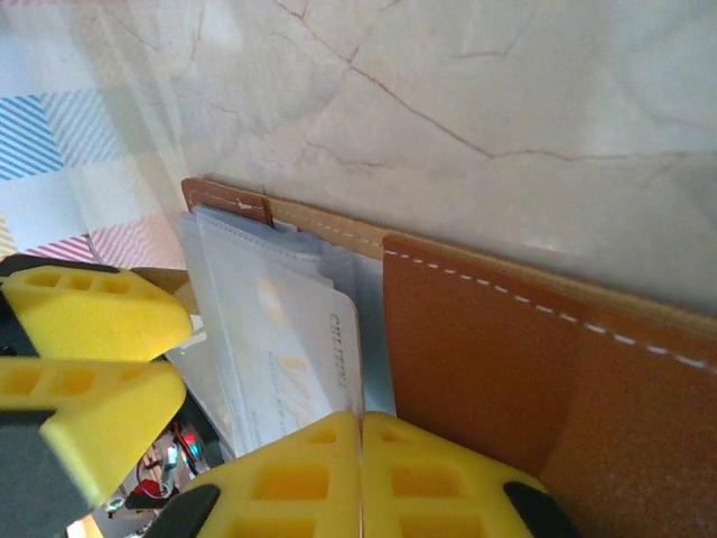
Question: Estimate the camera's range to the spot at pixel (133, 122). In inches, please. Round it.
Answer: The depth is 7 inches.

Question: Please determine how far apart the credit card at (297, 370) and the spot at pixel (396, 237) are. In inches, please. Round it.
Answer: ~2 inches

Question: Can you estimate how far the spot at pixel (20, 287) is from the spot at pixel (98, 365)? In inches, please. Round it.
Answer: Around 2 inches.

